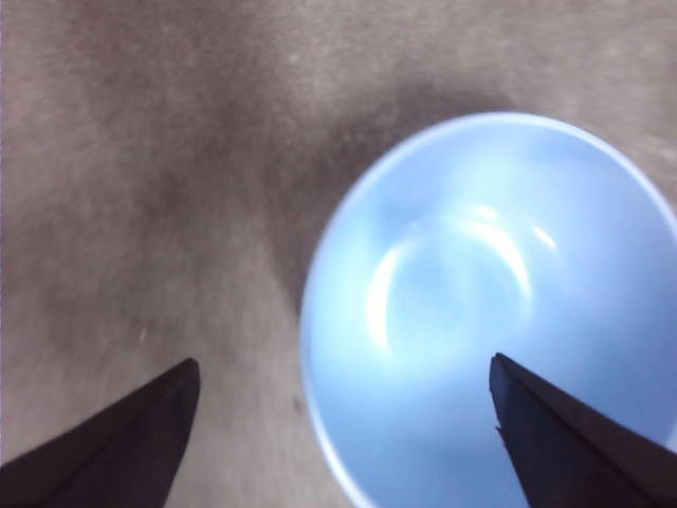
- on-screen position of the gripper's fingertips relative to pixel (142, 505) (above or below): Above.
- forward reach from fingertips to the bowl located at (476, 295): 7.1 centimeters.
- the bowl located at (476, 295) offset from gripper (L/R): 5.2 centimeters right.
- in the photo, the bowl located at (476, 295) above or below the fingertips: Above.
